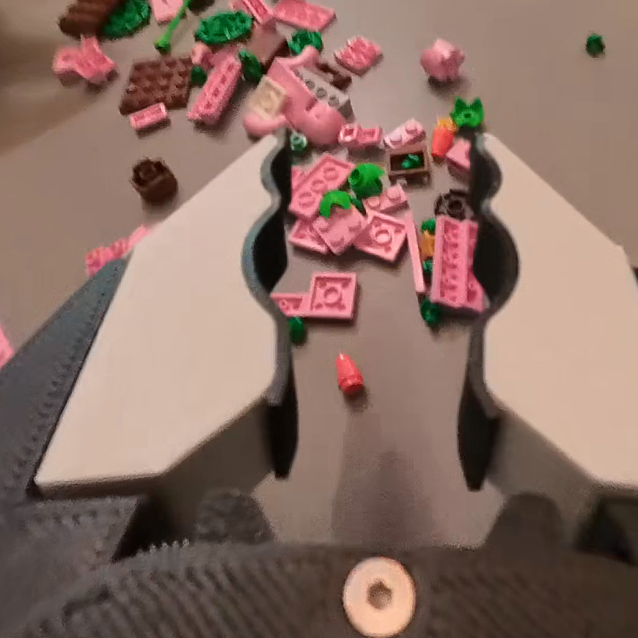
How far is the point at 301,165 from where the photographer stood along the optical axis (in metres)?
0.235

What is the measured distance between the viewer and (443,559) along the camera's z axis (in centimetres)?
5.8

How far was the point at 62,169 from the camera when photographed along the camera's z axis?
264mm

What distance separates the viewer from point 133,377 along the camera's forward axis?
0.263 ft

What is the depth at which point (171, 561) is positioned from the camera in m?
0.060

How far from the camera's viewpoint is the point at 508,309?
0.083 metres

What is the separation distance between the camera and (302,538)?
0.598 ft

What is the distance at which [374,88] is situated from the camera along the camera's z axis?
243mm

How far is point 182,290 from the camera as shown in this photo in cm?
9.0
